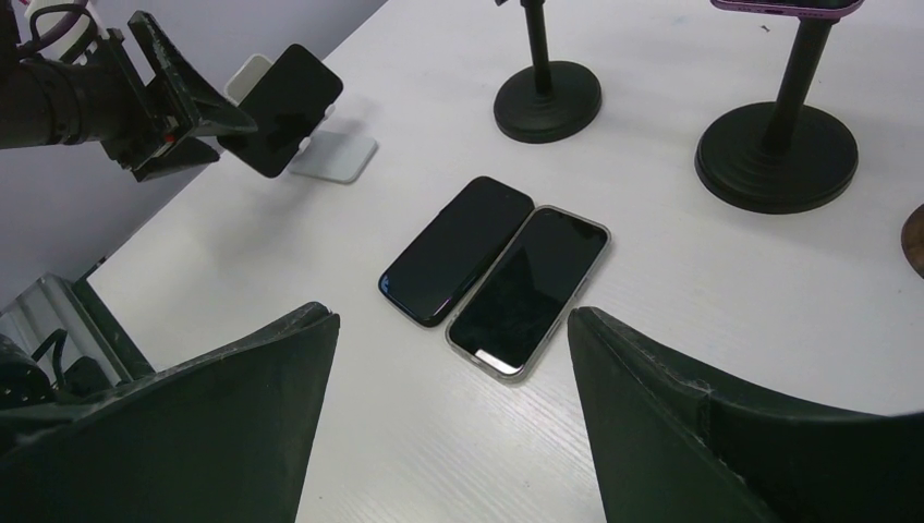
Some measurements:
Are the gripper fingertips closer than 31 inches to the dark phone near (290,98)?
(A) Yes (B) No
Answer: (A)
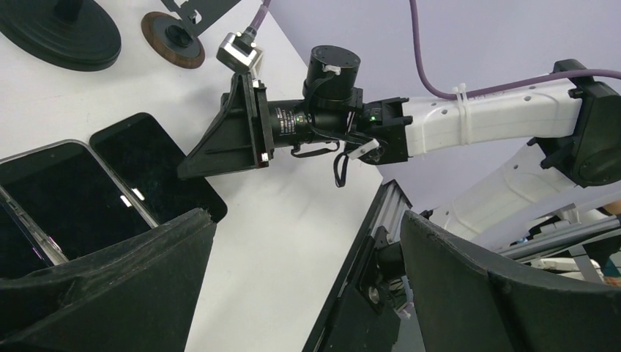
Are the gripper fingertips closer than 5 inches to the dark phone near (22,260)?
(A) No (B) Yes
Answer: (A)
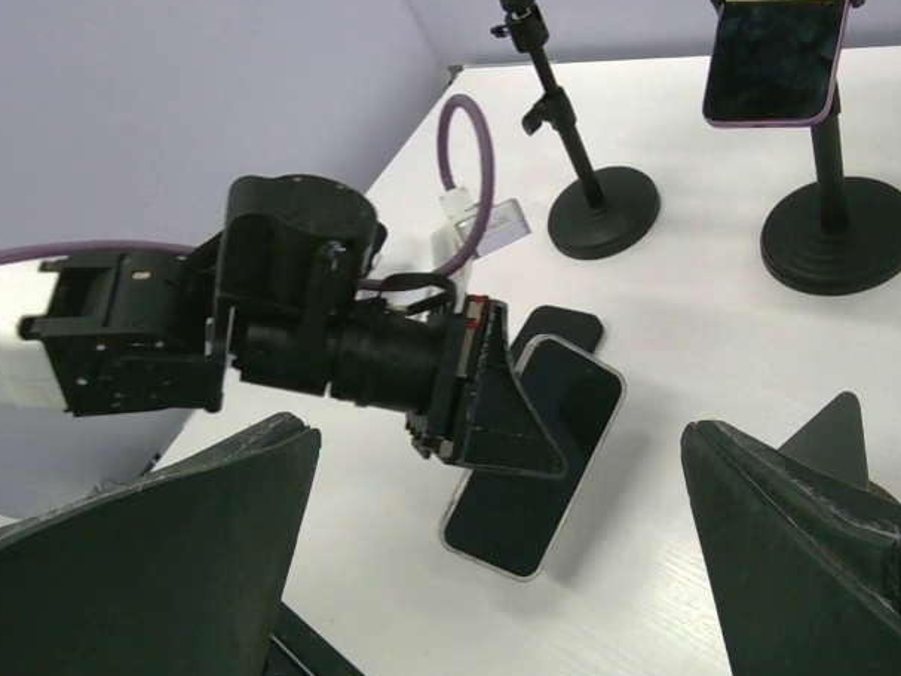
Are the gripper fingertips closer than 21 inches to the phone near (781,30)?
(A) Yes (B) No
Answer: (A)
